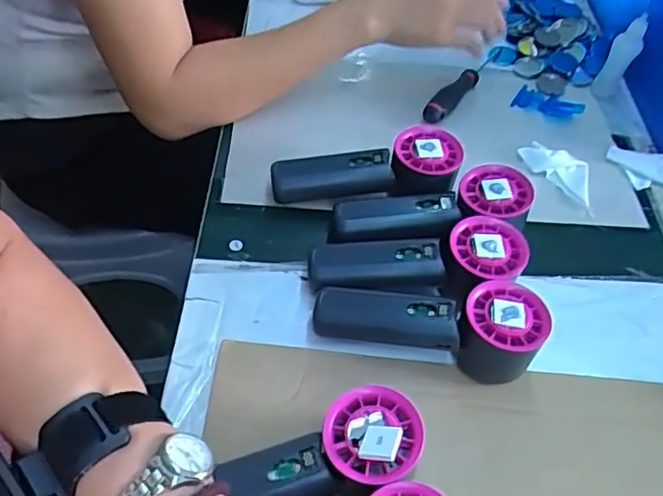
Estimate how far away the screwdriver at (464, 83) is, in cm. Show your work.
Opposite edges: (424, 122), (495, 51)
Physical size parallel to the image plane: about 10.5 cm
Size in pixels = sqrt((495 - 424)^2 + (122 - 51)^2) = 100 px
Focal length: about 600 px
Distance = focal length * physical size / size in pixels = 600 * 10.5 / 100 = 63.0 cm
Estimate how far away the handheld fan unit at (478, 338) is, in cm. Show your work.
Opposite edges: (313, 329), (552, 329)
Physical size parallel to the image plane: about 16.9 cm
Size in pixels = 552 - 313 = 239 px
Distance = focal length * physical size / size in pixels = 600 * 16.9 / 239 = 42.4 cm
